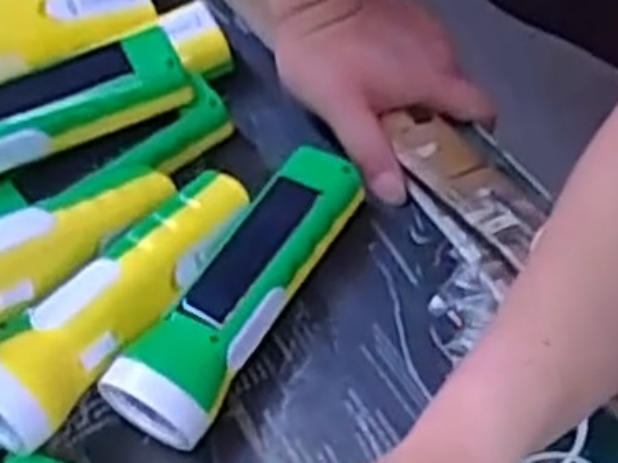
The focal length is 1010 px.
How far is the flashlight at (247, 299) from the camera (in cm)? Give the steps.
Edge pixels: (352, 164), (133, 427)
Real span ~ 16.9 cm
Apparent span = sqrt((352 - 133)**2 + (427 - 164)**2) = 342 px
Depth = focal length * real span / apparent span = 1010 * 16.9 / 342 = 49.9 cm
